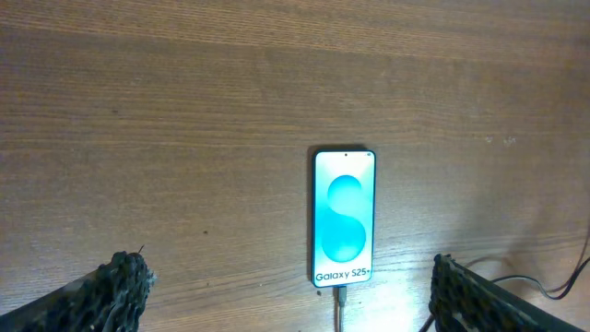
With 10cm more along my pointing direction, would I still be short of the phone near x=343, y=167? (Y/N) Y
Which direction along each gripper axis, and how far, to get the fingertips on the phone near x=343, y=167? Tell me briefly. You'd move 5.4cm right, 7.6cm down and 23.1cm forward.
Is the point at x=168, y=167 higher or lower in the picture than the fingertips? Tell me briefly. In the picture, the point at x=168, y=167 appears higher than the fingertips.
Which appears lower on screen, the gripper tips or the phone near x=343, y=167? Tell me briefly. In the photo, the gripper tips appear lower than the phone near x=343, y=167.
